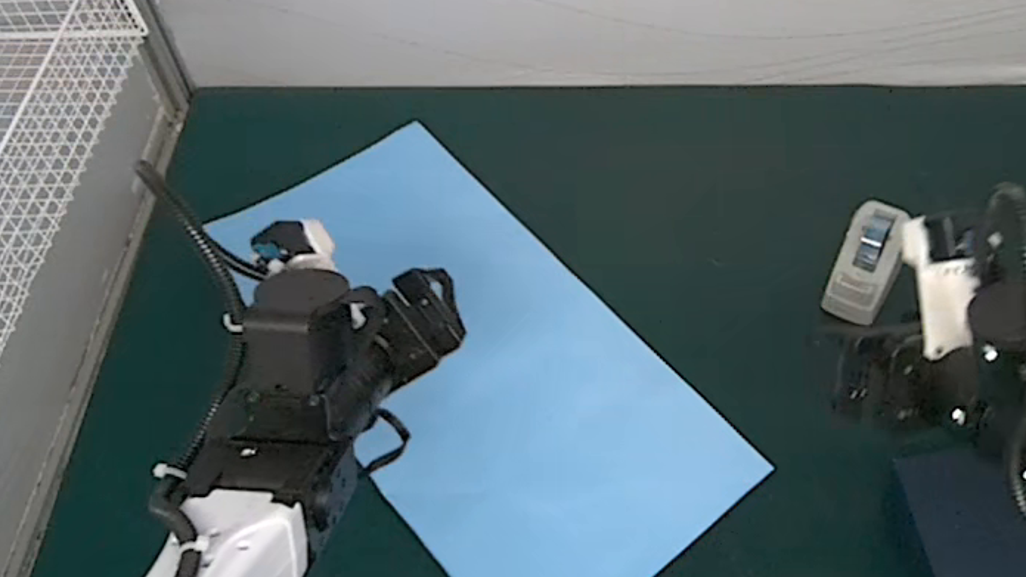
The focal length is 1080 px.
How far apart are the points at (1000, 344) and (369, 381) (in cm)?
41.1
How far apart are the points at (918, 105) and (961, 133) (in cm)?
5.8
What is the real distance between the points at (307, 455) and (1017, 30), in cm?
92.6
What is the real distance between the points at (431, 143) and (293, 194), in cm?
15.6
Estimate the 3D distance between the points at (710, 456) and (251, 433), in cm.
45.4
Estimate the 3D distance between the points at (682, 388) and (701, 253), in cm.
15.5
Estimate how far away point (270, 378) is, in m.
0.642
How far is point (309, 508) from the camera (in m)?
0.600
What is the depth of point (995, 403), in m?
0.604
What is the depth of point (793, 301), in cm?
106.3
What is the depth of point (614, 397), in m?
0.998
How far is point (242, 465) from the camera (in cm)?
62.0
